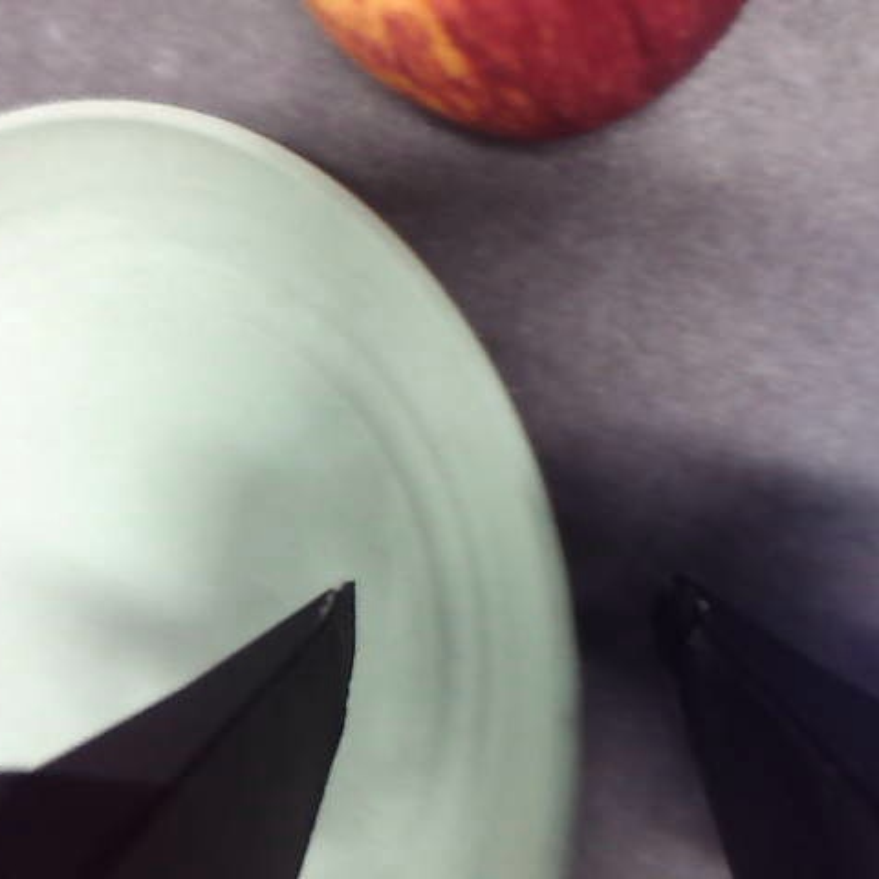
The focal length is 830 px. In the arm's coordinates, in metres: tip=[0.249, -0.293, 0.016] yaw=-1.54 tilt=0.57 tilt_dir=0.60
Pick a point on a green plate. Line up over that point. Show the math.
Green plate: pixel (209, 403)
Spot straight below the gripper: (521, 607)
Gap right in the picture ≈ -0.067 m
Gap up in the picture ≈ 0.038 m
Picture right, in the arm's axes = (cos(yaw), sin(yaw)) = (cos(-1.54), sin(-1.54)) = (0.031, -1.000)
Picture up, in the arm's axes = (-sin(yaw), cos(yaw)) = (1.000, 0.031)
Move = gap right × picture right + gap up × picture up = -0.067 × (0.031, -1.000) + 0.038 × (1.000, 0.031) = (0.036, 0.068) m
New position = tip + move = (0.249, -0.293) + (0.036, 0.068) = (0.285, -0.225) m
Length of the move = √(0.036² + 0.068²) = 0.077 m
Lined up to begin with (within 0.02 m)? 0.077 ≥ 0.02, so no
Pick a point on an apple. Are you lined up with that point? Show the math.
Apple: pixel (513, 68)
Spot straight below the gripper: (521, 607)
Gap right in the picture ≈ 0.010 m
Gap up in the picture ≈ 0.073 m
Picture right, in the arm's axes = (cos(yaw), sin(yaw)) = (cos(-1.54), sin(-1.54)) = (0.031, -1.000)
Picture up, in the arm's axes = (-sin(yaw), cos(yaw)) = (1.000, 0.031)
Move = gap right × picture right + gap up × picture up = 0.010 × (0.031, -1.000) + 0.073 × (1.000, 0.031) = (0.073, -0.008) m
New position = tip + move = (0.249, -0.293) + (0.073, -0.008) = (0.322, -0.301) m
Length of the move = √(0.073² + (-0.008)²) = 0.073 m
Lined up (within 0.02 m)? 0.073 ≥ 0.02, so no
